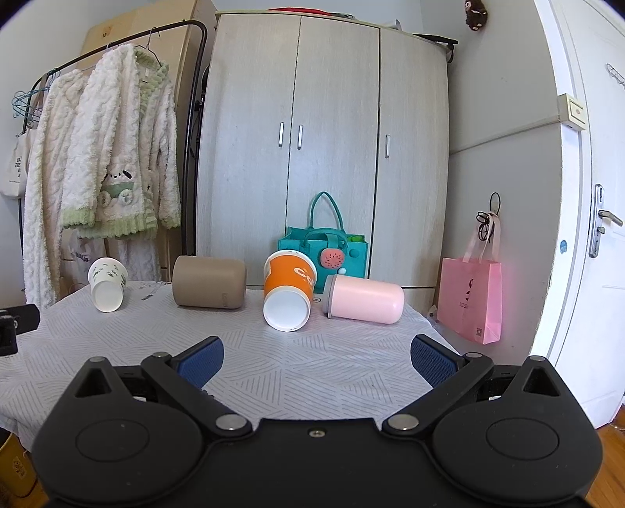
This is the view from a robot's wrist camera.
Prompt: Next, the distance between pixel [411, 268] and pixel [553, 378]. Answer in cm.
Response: Straight line: 124.6 centimetres.

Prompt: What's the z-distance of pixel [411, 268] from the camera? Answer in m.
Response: Approximately 1.253 metres.

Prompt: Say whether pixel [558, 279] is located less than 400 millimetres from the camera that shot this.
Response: no

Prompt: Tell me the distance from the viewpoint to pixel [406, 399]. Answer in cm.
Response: The depth is 24.4 centimetres.

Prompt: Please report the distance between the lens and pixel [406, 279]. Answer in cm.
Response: Somewhere near 126.3 centimetres.

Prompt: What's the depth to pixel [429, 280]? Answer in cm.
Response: I'd say 128.6 centimetres.

